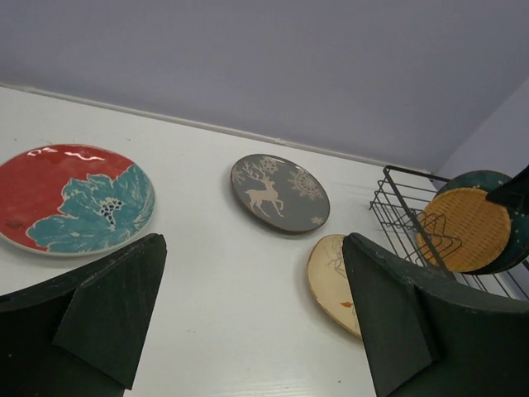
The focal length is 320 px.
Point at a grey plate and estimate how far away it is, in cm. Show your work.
Position in the image: (279, 193)
Opposite edges: (233, 166), (327, 219)
Apparent span = √((327 - 233)² + (219 - 166)²) = 108 px
True span ≈ 21.1 cm
Depth = focal length · true span / apparent span = 320 · 21.1 / 108 = 62.5 cm
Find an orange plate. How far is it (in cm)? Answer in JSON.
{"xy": [463, 227], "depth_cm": 64.0}
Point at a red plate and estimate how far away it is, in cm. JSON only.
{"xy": [74, 198], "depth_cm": 46.4}
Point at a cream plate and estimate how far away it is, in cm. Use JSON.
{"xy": [331, 281], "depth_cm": 53.8}
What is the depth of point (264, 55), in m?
0.660
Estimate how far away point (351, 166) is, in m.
0.855
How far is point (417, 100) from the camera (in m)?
0.812
